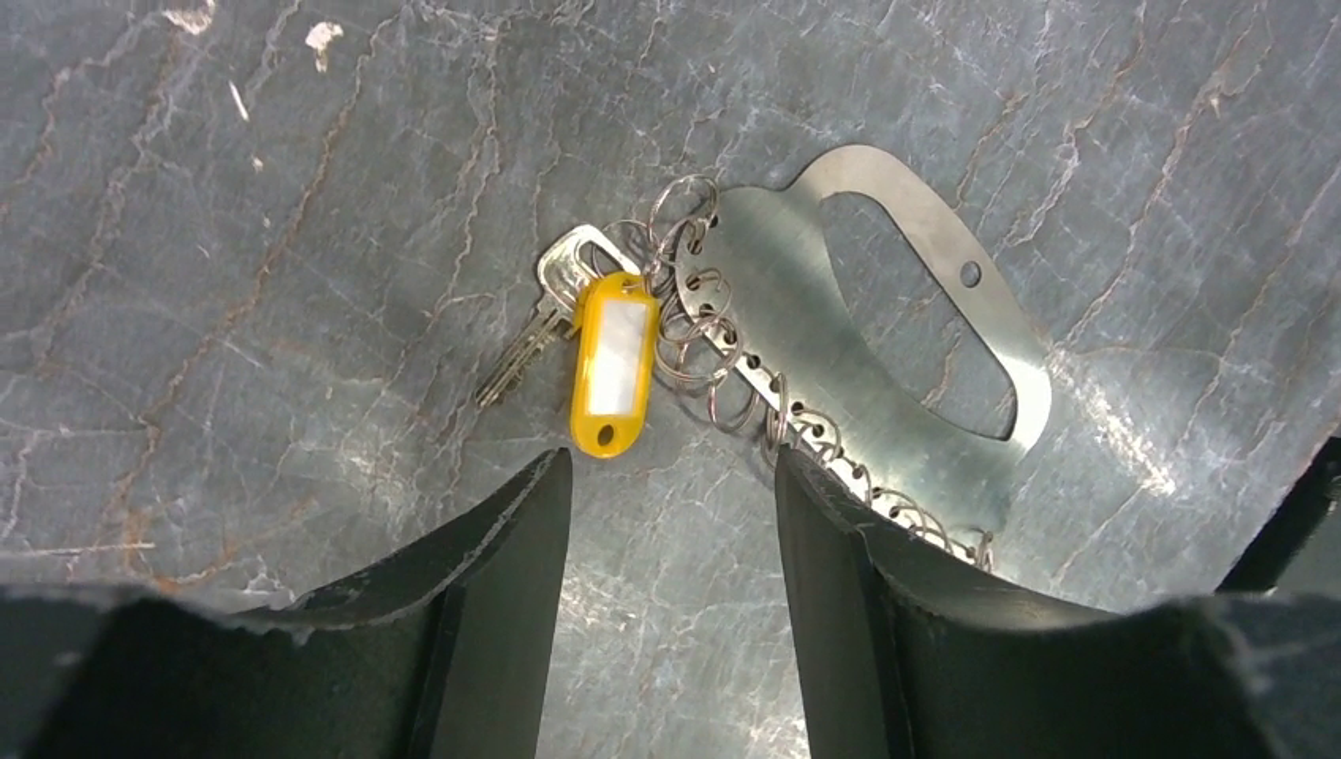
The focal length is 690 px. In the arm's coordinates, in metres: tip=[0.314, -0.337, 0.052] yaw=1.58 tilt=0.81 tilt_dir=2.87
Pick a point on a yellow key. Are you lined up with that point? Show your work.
Yellow key: pixel (614, 361)
Spot straight below the gripper: (636, 435)
Offset right in the image ≈ -0.007 m
Offset up in the image ≈ 0.021 m
Image right, in the arm's axes = (cos(yaw), sin(yaw)) = (cos(1.58), sin(1.58)) = (-0.009, 1.000)
Image up, in the arm's axes = (-sin(yaw), cos(yaw)) = (-1.000, -0.009)
Move = offset right * image right + offset up * image up = -0.007 * (-0.009, 1.000) + 0.021 * (-1.000, -0.009) = (-0.021, -0.007) m
New position = tip + move = (0.314, -0.337) + (-0.021, -0.007) = (0.293, -0.344) m
Distance to move = sqrt((-0.021)^2 + (-0.007)^2) = 0.022 m
Lined up (within 0.02 m)? 0.022 >= 0.02, so no
